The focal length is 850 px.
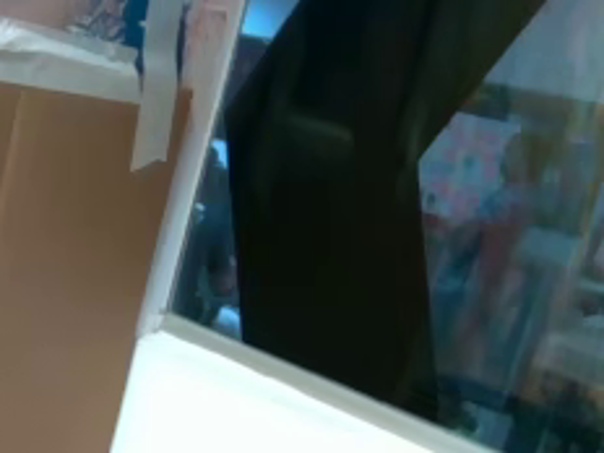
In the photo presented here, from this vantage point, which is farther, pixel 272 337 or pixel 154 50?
pixel 272 337

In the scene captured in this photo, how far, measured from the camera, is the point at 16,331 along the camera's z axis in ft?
2.211

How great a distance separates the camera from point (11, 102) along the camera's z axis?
1.986ft

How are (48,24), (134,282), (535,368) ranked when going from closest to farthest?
(48,24), (535,368), (134,282)

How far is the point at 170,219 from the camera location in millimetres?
820

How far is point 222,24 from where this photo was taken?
2.664 feet

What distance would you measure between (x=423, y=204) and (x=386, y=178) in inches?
1.62

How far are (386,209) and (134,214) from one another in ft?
0.748

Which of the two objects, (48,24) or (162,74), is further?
(162,74)

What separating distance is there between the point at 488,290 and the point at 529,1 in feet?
0.780

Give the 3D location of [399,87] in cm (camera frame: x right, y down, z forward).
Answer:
(8.2, -12.2, 78.3)

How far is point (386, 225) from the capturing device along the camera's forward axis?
30.94 inches

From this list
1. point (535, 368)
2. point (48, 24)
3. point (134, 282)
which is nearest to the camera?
point (48, 24)

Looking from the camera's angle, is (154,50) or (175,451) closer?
(154,50)

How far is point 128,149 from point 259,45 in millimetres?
186

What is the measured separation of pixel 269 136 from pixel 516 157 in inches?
9.02

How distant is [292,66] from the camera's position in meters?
0.827

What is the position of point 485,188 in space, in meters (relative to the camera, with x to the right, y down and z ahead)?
(0.149, -0.030, 0.749)

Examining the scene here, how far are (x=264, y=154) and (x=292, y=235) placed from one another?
0.084 m

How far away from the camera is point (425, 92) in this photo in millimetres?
772

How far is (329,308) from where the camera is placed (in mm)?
807

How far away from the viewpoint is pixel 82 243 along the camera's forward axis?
0.717 m

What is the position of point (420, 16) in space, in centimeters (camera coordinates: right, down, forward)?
(9.8, -18.1, 77.6)
